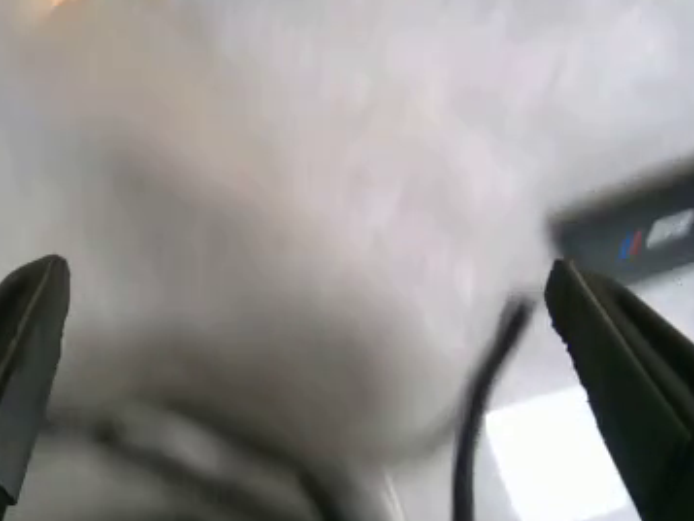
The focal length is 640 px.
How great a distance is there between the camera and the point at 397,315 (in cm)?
75.0

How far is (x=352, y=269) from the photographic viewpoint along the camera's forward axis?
2.475 ft

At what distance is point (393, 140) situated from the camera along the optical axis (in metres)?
0.78

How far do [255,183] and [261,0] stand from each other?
24.0cm

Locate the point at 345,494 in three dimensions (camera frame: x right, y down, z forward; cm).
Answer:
(-0.3, 28.0, 75.1)

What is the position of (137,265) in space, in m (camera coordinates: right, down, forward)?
(-0.266, 0.006, 0.780)

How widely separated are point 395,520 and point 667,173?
49.2 centimetres

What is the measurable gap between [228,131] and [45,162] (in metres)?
0.25

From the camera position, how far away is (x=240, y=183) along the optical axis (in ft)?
2.57

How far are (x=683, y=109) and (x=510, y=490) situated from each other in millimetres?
470

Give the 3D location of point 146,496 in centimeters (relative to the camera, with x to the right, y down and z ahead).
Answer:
(-25.2, 29.8, 76.4)

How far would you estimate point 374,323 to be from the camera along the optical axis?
2.461 ft

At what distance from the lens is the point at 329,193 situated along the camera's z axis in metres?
0.77

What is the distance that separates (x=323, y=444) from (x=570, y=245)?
0.35m

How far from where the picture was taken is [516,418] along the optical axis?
2.440 feet

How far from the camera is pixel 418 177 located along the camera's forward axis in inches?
30.06

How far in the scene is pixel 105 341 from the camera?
77.5 centimetres

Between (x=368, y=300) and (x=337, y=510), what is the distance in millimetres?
255
